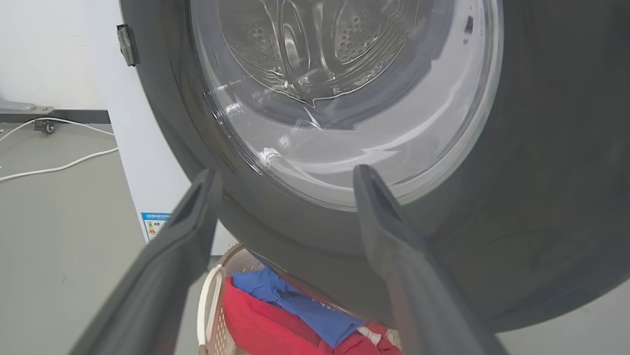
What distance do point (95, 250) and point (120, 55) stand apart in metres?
0.469

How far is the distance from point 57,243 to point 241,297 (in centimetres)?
51.3

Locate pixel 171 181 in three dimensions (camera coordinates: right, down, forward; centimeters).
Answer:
(-23.6, 0.6, 53.8)

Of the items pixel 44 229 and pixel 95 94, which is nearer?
pixel 44 229

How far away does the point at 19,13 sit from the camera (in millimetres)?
853

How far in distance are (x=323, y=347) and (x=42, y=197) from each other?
80.3 cm

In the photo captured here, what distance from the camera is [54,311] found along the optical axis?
576 millimetres

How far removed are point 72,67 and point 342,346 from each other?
1.093m

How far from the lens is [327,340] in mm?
437

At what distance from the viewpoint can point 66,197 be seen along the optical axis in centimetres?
80.7

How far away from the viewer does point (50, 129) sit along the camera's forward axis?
3.383 feet

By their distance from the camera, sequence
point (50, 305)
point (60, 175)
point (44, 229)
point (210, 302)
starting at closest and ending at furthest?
1. point (210, 302)
2. point (50, 305)
3. point (44, 229)
4. point (60, 175)

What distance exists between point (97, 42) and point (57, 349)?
0.488 metres

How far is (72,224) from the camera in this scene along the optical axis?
2.428ft

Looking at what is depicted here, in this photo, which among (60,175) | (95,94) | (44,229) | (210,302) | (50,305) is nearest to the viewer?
(210,302)

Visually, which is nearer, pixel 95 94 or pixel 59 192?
pixel 59 192

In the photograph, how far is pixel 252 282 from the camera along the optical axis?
1.529ft

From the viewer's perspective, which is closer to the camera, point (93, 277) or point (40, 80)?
point (93, 277)

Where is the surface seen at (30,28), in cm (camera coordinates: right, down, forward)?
(-82.7, -43.1, 88.1)

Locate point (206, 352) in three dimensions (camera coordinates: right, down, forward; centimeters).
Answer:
(-12.8, 20.5, 39.5)

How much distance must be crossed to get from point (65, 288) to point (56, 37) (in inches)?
29.41

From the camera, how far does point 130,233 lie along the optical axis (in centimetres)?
73.2

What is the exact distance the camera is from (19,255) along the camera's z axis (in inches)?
25.97
